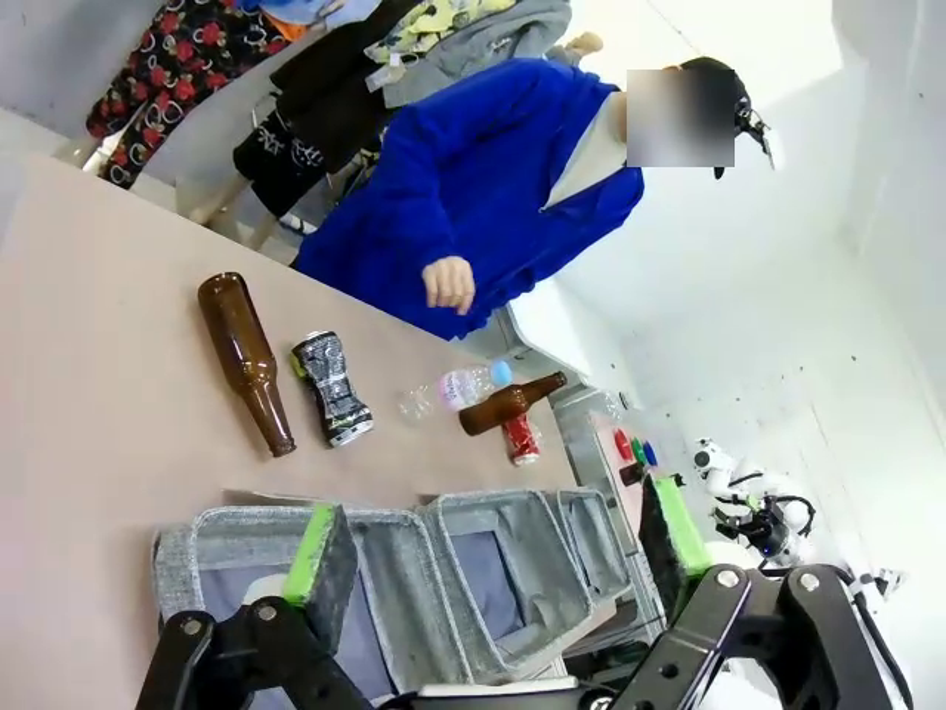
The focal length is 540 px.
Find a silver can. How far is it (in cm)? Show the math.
Pixel: (333, 388)
Opposite edges: (309, 337), (354, 438)
Apparent size = √((354 − 309)² + (438 − 337)²) = 111 px
True size ≈ 12.6 cm
Depth = focal length × true size ÷ apparent size = 540 × 12.6 ÷ 111 = 61.3 cm
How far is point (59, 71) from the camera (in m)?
1.102
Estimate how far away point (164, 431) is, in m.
0.422
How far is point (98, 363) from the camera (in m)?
0.384
